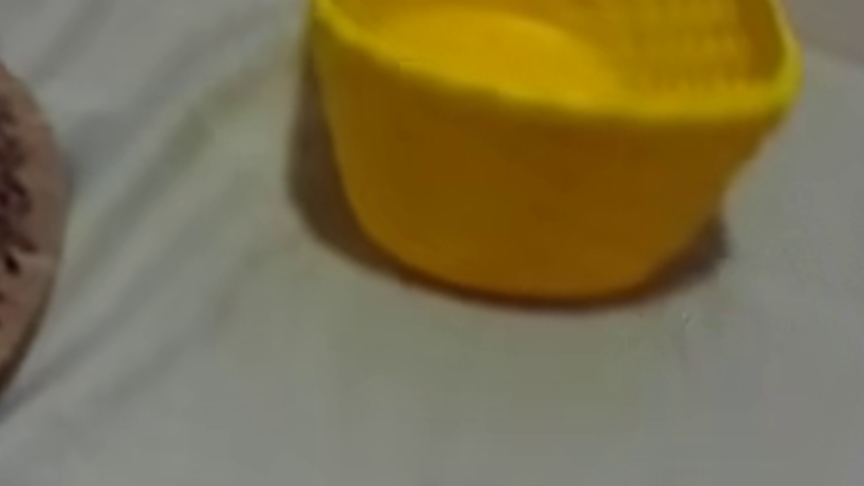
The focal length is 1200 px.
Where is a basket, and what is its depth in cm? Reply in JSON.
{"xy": [551, 44], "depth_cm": 57.3}
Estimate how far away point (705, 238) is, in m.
0.499
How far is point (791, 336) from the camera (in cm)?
47.1
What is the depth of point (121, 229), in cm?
43.7
